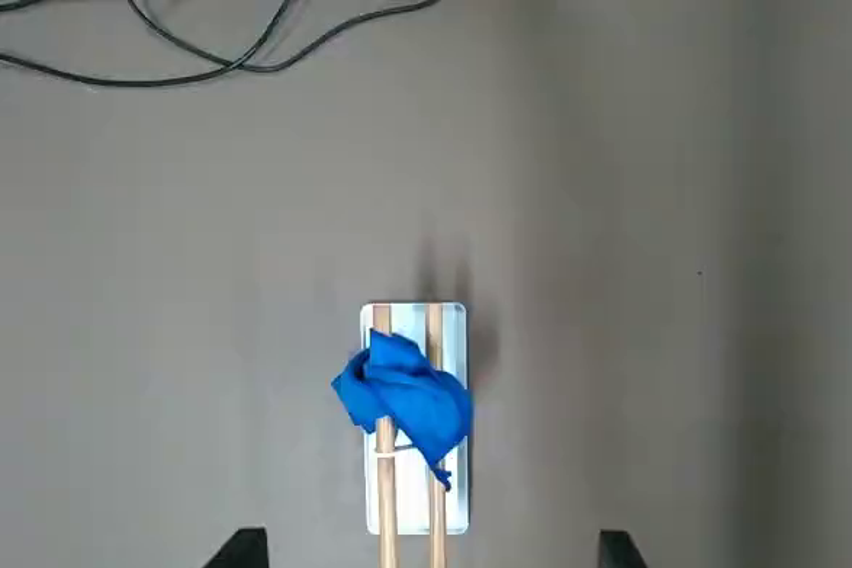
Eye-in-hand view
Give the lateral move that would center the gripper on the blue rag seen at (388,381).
5.7 centimetres left.
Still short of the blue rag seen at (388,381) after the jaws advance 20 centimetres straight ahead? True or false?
True.
